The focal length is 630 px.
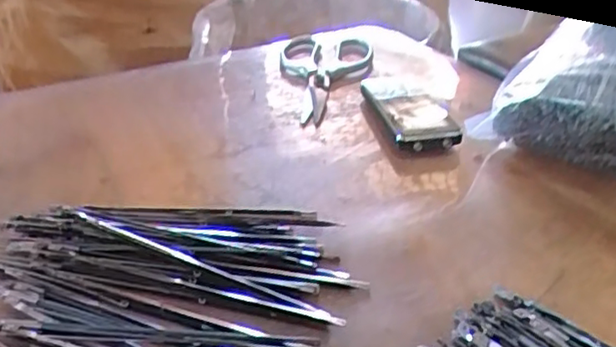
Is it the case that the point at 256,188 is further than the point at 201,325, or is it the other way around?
the point at 256,188

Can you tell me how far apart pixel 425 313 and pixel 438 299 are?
0.013 m

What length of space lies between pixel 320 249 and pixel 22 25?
0.855 m

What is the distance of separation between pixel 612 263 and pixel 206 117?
34.6 cm

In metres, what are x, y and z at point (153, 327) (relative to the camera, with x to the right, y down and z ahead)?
(-0.080, 0.080, 0.326)

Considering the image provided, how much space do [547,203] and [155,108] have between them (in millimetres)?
346

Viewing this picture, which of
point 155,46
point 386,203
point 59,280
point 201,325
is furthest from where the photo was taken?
point 155,46

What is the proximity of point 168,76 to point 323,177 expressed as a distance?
0.820 feet

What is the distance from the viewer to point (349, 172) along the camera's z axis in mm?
467

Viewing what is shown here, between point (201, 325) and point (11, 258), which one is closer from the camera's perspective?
point (201, 325)

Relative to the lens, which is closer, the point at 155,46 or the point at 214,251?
the point at 214,251

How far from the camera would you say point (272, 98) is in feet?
1.901

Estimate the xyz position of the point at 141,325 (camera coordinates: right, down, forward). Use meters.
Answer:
(-0.087, 0.080, 0.329)

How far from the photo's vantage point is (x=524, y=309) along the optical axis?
0.322 m

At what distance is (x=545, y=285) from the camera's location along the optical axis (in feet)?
1.165

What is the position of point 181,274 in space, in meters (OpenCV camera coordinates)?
(-0.072, 0.057, 0.356)

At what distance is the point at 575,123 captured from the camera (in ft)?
1.481

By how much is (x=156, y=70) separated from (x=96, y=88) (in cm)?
6.3

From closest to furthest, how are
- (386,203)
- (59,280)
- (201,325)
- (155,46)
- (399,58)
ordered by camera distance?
(201,325), (59,280), (386,203), (399,58), (155,46)

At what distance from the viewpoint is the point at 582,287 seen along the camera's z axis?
0.354 metres

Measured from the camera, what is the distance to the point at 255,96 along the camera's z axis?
1.975 ft

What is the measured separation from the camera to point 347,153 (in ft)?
1.628

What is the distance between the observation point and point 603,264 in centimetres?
37.1
